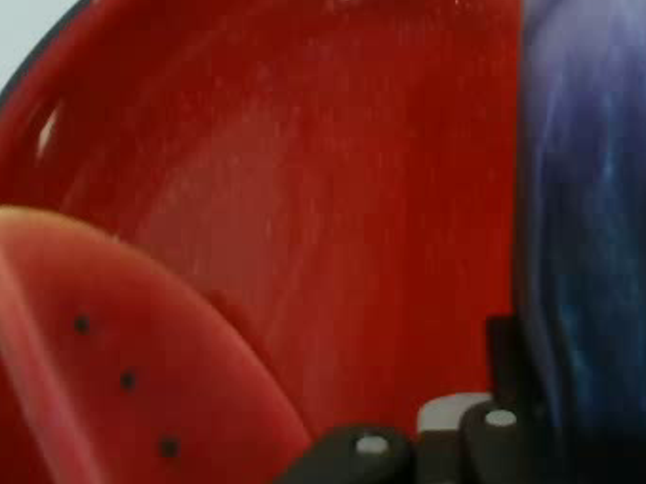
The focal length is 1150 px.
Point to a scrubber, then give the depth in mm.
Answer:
I don't see a scrubber.
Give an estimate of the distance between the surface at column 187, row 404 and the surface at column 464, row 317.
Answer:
78 mm or so.
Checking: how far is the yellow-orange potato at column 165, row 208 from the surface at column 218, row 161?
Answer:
The camera can't see the yellow-orange potato from here.
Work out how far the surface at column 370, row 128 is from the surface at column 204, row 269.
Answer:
About 58 mm.
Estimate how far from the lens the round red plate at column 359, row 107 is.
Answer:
I'd estimate 308 mm.
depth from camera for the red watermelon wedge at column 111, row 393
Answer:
It's 239 mm away.
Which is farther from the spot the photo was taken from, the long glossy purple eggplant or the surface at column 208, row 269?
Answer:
It would be the surface at column 208, row 269.
